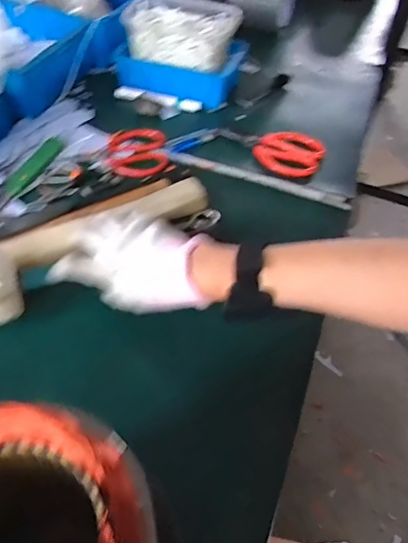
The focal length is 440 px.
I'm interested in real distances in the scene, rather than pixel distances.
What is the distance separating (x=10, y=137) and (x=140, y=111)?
0.20 metres

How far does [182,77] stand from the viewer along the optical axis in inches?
28.18

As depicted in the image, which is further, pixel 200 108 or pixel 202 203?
pixel 200 108

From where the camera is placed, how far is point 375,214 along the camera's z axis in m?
1.61

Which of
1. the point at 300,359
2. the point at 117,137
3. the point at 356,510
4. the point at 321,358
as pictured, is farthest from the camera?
the point at 321,358

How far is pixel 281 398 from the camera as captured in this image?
0.45 metres

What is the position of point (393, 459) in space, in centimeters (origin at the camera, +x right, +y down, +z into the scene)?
(48.3, 47.9, 112.0)

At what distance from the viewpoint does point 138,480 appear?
25.4cm

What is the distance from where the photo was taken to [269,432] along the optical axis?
443 millimetres

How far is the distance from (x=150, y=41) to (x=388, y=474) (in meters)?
1.10

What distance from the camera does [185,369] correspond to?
0.47m

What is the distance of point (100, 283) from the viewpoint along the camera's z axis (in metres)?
0.41

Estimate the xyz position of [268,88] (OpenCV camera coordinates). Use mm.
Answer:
(116, -329, 789)

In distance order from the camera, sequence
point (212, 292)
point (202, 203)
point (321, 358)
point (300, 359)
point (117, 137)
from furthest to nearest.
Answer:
point (321, 358) > point (117, 137) > point (202, 203) > point (300, 359) > point (212, 292)

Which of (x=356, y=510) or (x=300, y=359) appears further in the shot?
(x=356, y=510)

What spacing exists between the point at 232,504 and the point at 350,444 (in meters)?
0.83

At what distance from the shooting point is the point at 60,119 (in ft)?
2.22

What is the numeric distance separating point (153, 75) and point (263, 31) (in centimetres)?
31.2

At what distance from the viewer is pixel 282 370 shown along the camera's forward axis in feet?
1.49

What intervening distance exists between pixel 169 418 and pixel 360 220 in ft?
4.22

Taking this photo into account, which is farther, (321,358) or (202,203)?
(321,358)

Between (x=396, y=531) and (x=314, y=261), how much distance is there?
39.55 inches

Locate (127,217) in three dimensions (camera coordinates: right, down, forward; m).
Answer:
(-0.076, -0.054, 0.435)
